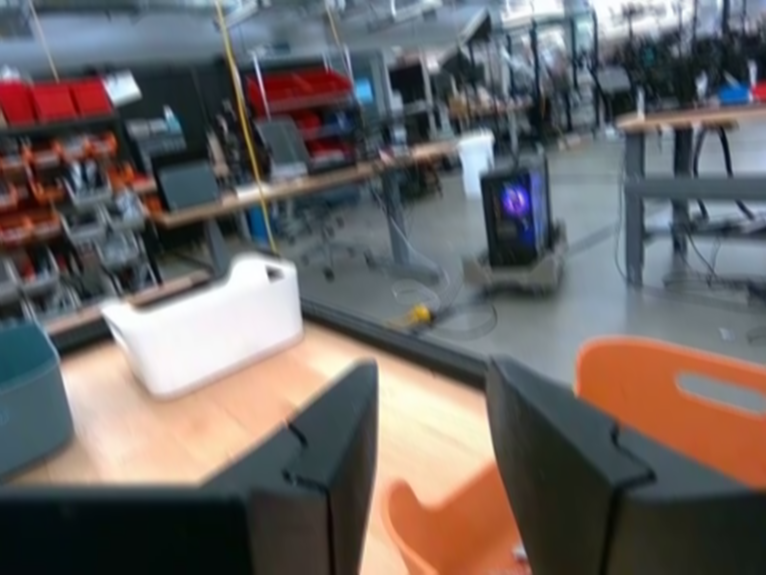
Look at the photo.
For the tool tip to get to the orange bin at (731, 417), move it 17.9cm right, 10.6cm down and 14.1cm forward.
